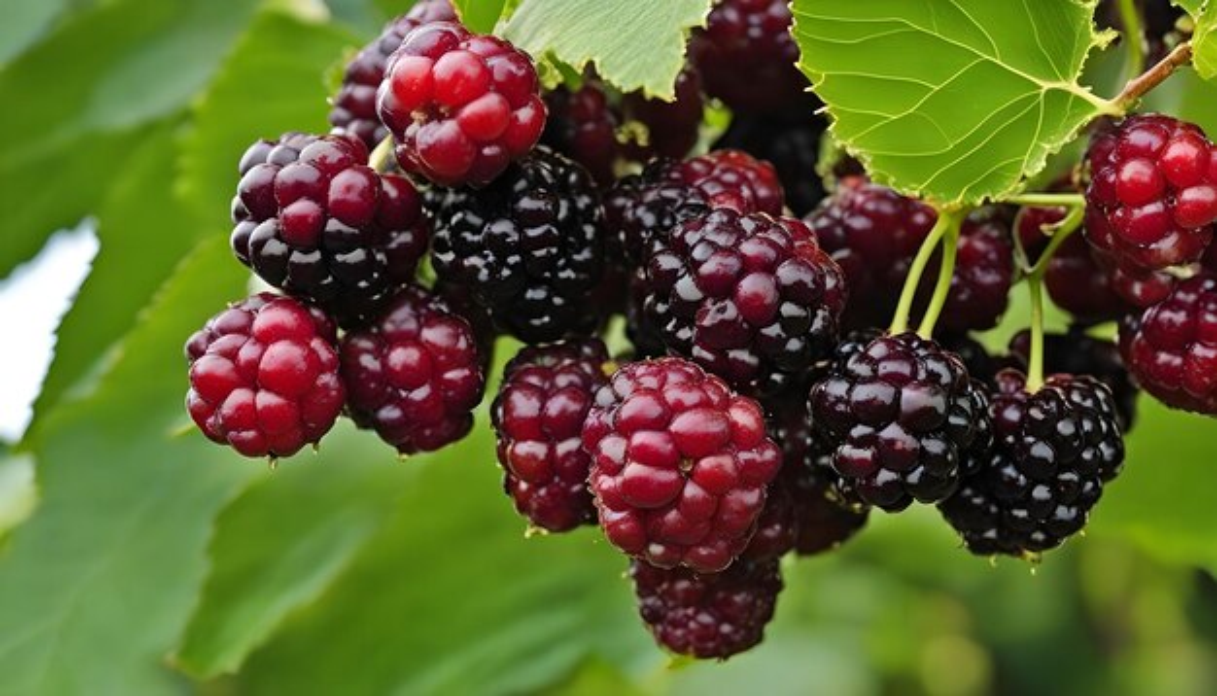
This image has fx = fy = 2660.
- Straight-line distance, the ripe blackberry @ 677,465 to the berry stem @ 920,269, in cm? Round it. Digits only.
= 4
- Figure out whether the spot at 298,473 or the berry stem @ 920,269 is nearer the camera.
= berry stem @ 920,269
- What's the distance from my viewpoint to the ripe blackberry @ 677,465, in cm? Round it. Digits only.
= 28
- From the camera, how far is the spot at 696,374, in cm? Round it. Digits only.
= 29
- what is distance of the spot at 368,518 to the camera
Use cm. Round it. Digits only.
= 42
